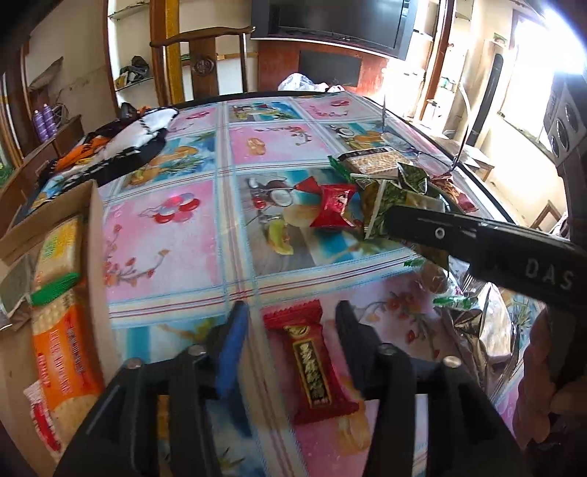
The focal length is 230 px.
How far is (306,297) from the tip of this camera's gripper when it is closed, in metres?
0.018

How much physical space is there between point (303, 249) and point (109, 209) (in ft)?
0.712

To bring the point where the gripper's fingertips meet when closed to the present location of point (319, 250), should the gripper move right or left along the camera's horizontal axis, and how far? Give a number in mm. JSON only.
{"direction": "right", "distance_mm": 21}

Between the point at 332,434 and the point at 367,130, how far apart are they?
0.399 meters

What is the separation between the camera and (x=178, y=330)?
123 mm

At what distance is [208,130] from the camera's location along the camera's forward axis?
0.997 ft

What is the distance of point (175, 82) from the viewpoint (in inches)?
36.84

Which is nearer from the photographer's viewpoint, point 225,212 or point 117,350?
point 117,350

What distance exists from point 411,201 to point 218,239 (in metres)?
0.143

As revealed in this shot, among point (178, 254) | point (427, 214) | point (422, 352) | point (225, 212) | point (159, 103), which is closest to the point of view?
point (427, 214)

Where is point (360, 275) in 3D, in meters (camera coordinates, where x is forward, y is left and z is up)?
(0.159, -0.049, -0.020)

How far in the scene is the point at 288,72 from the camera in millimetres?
1181

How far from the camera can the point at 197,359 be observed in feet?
0.231

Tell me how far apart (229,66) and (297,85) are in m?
0.465

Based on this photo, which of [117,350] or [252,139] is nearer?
[117,350]

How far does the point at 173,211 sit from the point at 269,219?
9.2 centimetres

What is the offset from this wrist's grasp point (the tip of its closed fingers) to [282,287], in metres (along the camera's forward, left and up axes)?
(0.017, 0.006, 0.008)

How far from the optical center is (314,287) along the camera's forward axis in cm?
15.0

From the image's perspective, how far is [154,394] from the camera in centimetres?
5.9

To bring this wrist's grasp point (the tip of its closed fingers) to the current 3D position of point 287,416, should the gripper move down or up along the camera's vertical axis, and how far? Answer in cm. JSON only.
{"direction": "down", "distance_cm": 5.7}

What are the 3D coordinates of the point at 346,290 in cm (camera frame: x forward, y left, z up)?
(15.1, -3.8, -3.0)

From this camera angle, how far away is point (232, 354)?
8.6 centimetres

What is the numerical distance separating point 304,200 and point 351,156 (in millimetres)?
82

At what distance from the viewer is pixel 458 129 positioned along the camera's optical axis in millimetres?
1887

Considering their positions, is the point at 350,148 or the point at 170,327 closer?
the point at 170,327

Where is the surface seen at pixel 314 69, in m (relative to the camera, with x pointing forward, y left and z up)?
(1.213, -0.153, 1.240)

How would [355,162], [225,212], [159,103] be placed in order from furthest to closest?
[159,103]
[355,162]
[225,212]
